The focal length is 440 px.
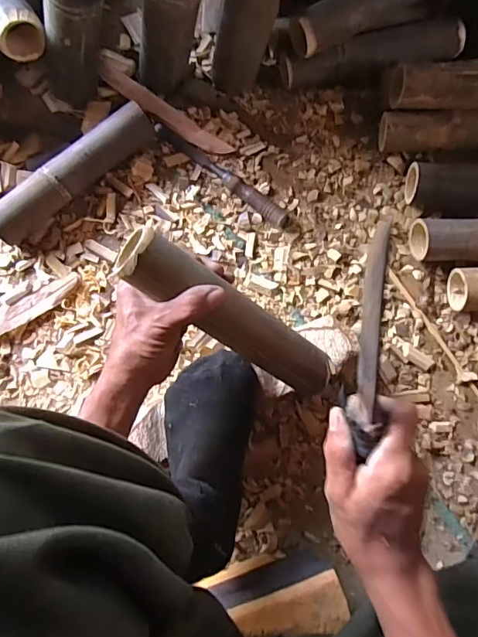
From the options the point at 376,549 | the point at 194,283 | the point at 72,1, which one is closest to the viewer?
the point at 376,549

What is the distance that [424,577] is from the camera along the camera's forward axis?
1.178ft

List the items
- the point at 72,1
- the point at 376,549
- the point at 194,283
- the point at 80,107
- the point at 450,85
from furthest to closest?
the point at 80,107 → the point at 450,85 → the point at 72,1 → the point at 194,283 → the point at 376,549

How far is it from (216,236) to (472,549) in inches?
20.18

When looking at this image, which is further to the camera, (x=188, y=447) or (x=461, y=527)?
(x=461, y=527)

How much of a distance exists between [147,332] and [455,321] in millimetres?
427

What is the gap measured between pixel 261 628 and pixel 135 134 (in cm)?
61.3

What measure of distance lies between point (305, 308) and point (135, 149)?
33.8 cm

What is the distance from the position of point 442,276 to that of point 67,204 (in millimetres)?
542

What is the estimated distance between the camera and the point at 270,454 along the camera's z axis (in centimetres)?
58.1

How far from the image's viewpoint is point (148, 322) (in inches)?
15.84

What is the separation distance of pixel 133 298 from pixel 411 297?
0.38 metres

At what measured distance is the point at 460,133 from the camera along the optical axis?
59.6cm

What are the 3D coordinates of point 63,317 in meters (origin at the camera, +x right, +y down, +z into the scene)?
(-0.244, -0.003, 0.603)

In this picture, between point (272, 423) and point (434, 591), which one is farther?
point (272, 423)

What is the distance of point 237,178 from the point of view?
621 millimetres

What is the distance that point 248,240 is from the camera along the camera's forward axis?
0.62 m

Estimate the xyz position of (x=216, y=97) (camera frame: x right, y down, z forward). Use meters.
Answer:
(-0.034, -0.334, 0.640)

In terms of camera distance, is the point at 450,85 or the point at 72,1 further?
the point at 450,85

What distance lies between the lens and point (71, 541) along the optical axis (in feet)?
0.47

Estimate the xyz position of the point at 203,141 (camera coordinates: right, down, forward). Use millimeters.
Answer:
(-54, -264, 635)

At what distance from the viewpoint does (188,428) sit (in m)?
0.51

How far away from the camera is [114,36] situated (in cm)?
68.3
